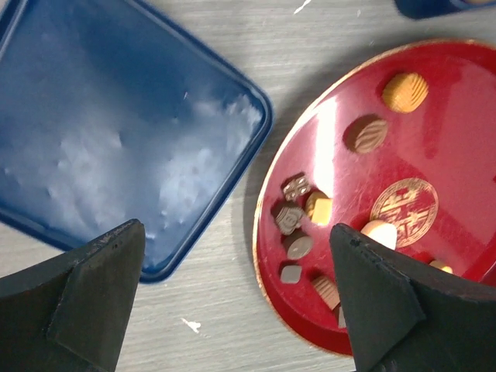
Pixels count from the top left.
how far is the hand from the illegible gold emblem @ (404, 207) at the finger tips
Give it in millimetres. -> 227 millimetres.
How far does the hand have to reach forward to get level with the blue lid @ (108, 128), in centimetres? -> 11.0 centimetres.
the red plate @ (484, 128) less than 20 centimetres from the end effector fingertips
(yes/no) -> No.
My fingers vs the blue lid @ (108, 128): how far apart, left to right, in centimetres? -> Left by 9.6 centimetres.
